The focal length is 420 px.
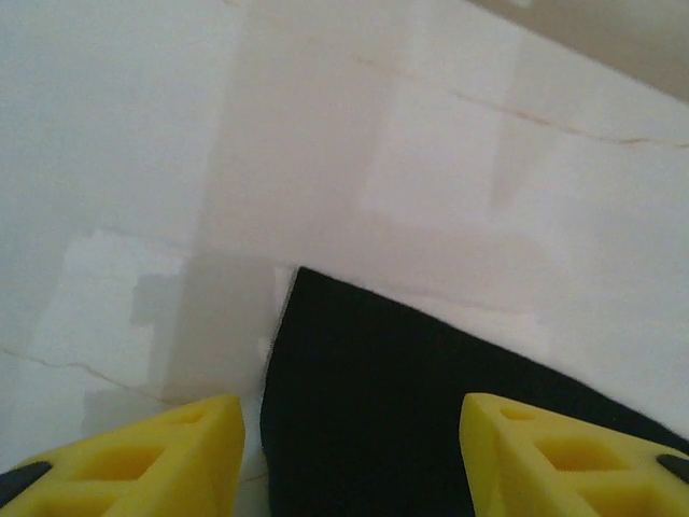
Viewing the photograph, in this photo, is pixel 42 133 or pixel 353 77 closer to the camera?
pixel 42 133

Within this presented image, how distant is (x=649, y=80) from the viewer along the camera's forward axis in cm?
14.2

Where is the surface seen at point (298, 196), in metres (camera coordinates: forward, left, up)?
(0.103, 0.011, 0.015)

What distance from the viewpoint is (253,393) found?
0.096 meters

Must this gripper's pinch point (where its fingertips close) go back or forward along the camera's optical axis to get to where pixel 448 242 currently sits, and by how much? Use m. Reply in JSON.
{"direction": "forward", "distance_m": 0.021}

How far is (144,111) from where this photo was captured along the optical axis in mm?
94

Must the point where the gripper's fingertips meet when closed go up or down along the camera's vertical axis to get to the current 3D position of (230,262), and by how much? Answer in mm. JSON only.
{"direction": "up", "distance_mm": 34}

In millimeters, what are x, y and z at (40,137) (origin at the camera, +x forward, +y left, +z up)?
(88, 64, 25)

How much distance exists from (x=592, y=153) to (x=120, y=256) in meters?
0.137

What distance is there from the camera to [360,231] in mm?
107

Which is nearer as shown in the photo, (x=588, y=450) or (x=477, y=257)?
(x=588, y=450)

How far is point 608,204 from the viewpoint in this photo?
132 mm

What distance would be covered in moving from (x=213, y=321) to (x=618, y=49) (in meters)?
0.152

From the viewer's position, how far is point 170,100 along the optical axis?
0.314 ft

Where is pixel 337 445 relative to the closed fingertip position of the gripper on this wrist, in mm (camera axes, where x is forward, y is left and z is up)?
(6, 3, -9)

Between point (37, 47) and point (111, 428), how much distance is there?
8.1cm

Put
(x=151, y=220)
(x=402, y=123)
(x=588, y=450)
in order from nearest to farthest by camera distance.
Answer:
(x=588, y=450)
(x=151, y=220)
(x=402, y=123)

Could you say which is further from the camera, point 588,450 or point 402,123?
point 402,123

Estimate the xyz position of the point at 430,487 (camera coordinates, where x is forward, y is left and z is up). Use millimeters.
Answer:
(103, -21, -56)

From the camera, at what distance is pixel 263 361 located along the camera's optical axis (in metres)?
0.098

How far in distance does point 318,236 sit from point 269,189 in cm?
1.6

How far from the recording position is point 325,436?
99 millimetres

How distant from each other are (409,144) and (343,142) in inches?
0.72

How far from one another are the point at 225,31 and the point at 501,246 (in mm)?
91

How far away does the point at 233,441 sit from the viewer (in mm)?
87

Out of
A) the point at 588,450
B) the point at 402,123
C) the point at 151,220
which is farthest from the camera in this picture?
the point at 402,123

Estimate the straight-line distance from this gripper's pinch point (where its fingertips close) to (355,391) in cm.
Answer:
0.9
